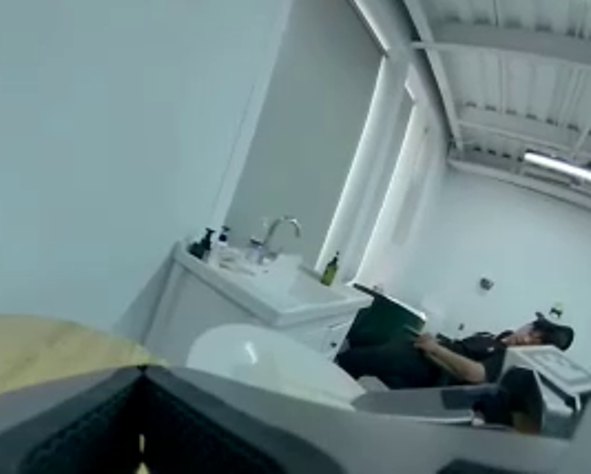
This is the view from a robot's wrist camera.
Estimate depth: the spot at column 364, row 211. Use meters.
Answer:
Roughly 2.512 meters from the viewpoint.
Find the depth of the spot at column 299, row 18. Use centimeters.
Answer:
Around 143.7 centimeters.
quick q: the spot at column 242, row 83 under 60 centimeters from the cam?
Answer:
No.
